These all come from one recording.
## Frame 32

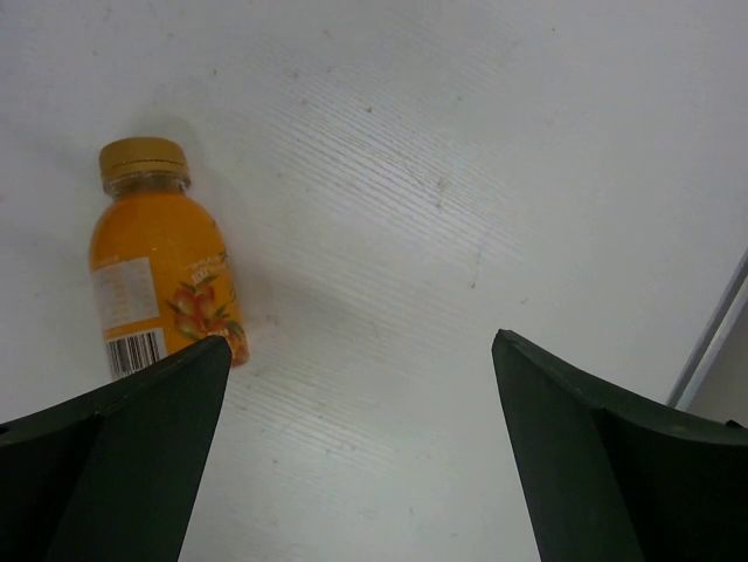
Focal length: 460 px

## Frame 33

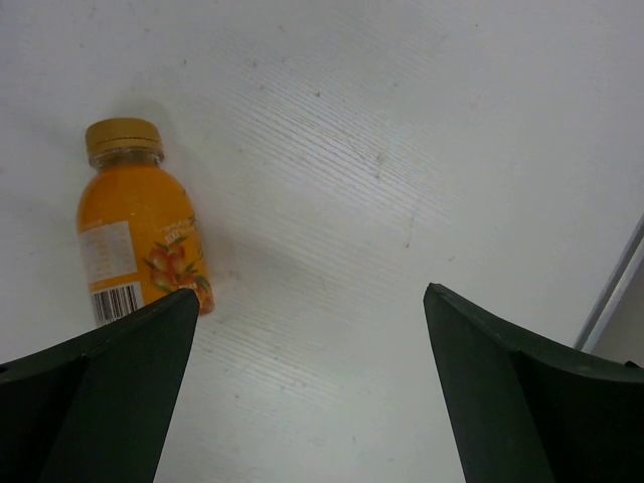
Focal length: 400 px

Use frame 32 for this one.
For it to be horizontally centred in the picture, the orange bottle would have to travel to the right.
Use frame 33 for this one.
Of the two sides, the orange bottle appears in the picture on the left.
